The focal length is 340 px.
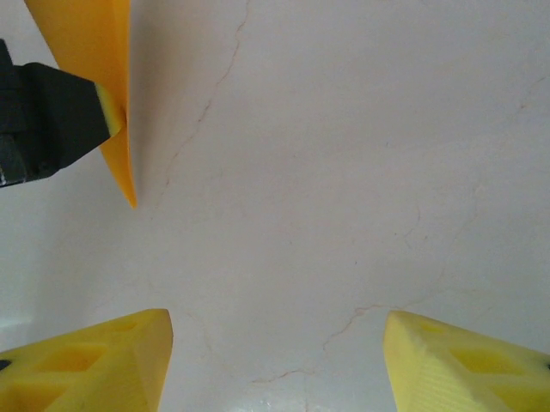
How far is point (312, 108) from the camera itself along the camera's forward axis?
193 millimetres

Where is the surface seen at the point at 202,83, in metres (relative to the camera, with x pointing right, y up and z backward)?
(-0.051, 0.088, -0.241)

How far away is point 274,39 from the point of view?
210mm

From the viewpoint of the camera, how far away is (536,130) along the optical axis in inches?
5.45

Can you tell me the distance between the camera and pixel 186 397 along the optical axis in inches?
9.04

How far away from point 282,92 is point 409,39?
7.4 centimetres

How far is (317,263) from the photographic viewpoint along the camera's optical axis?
186 millimetres

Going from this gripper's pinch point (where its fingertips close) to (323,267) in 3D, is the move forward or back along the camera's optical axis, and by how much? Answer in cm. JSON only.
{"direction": "forward", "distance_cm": 9.0}

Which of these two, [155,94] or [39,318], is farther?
[39,318]

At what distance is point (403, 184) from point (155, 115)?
0.196 meters

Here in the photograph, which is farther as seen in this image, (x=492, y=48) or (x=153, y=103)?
(x=153, y=103)

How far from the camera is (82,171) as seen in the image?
316 millimetres

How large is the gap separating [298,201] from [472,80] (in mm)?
102

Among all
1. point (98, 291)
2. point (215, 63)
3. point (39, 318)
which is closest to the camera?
point (215, 63)

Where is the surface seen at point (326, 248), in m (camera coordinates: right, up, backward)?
(0.029, -0.023, -0.184)

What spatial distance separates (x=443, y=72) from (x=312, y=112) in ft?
0.224

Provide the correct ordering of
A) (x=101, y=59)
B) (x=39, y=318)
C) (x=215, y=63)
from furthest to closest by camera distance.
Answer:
(x=39, y=318) > (x=101, y=59) > (x=215, y=63)

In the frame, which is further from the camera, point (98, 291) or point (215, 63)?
point (98, 291)

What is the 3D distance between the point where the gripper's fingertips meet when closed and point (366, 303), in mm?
90

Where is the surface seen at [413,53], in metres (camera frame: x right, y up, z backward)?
(0.070, 0.076, -0.166)

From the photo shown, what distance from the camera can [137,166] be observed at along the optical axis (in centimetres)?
27.4

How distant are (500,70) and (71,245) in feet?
1.150

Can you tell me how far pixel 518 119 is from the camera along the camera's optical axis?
14.2 cm

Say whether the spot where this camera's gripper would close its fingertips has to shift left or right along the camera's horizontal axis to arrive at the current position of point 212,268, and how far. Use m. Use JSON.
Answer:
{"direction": "left", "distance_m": 0.042}

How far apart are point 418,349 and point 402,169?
0.360 ft

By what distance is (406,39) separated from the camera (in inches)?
6.63

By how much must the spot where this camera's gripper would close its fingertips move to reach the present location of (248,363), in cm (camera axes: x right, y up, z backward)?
(-1.6, -6.2, -11.0)
